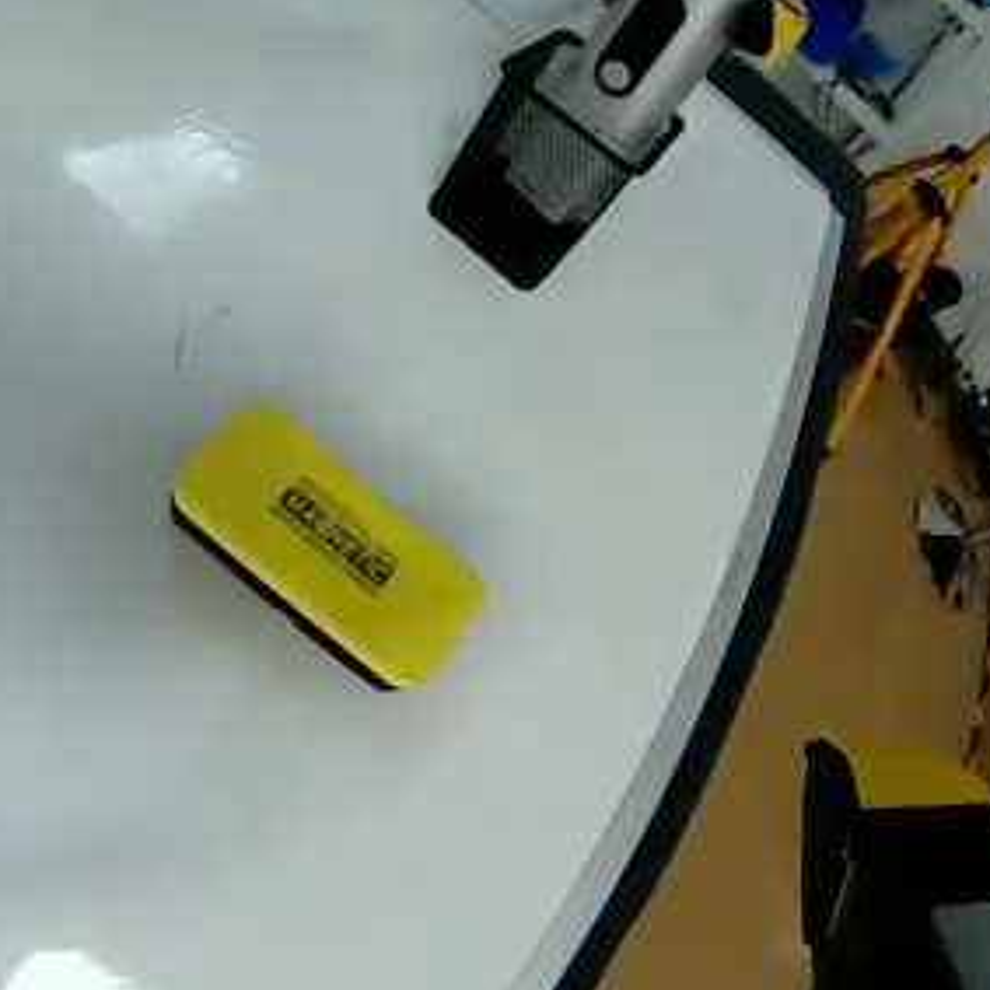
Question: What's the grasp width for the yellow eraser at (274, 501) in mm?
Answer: ~50 mm

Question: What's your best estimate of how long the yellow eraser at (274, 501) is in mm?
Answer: ~108 mm

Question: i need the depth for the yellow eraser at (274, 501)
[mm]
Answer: ~245 mm

